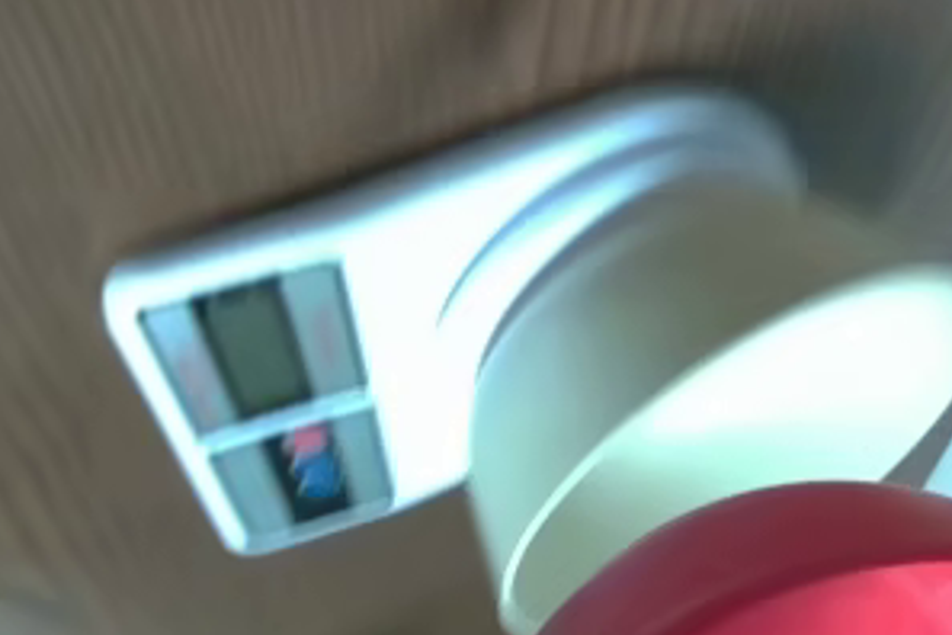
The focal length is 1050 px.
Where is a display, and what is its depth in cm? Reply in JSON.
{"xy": [248, 325], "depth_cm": 29.0}
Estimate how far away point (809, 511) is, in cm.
9.8
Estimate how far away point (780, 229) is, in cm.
27.8
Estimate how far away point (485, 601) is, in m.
0.568
